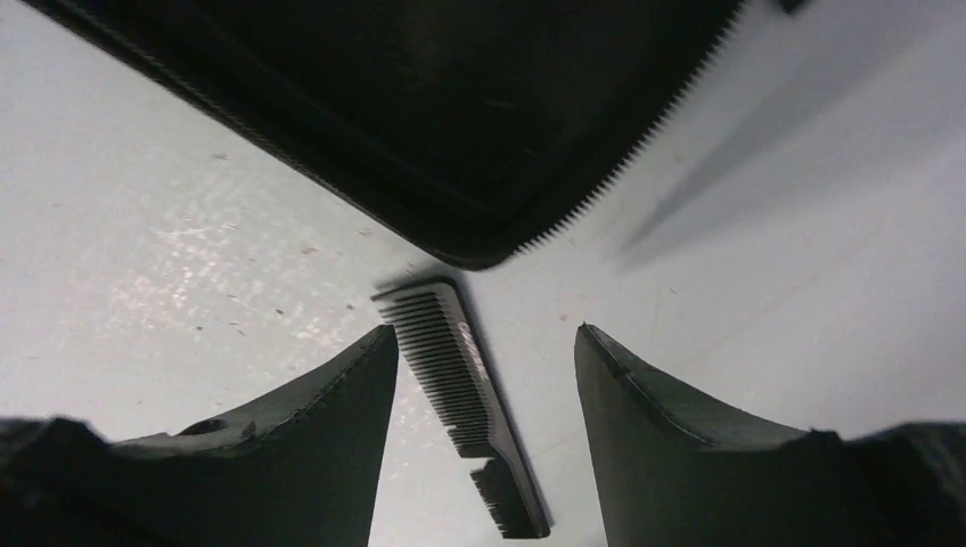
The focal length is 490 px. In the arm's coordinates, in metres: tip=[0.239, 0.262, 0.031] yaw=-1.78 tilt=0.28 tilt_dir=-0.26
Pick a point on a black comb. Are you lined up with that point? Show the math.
Black comb: at (420, 308)
Spot straight below the gripper: (484, 296)
Gap right in the image ≈ -0.022 m
Gap up in the image ≈ -0.005 m
Image right, in the arm's axes = (cos(yaw), sin(yaw)) = (cos(-1.78), sin(-1.78)) = (-0.208, -0.978)
Image up, in the arm's axes = (-sin(yaw), cos(yaw)) = (0.978, -0.208)
Move = gap right × image right + gap up × image up = -0.022 × (-0.208, -0.978) + (-0.005) × (0.978, -0.208) = (0.000, 0.023) m
New position = tip + move = (0.239, 0.262) + (0.000, 0.023) = (0.239, 0.285) m
Length of the move = √(0.000² + 0.023²) = 0.023 m
Lined up (within 0.02 m)? 0.023 ≥ 0.02, so no
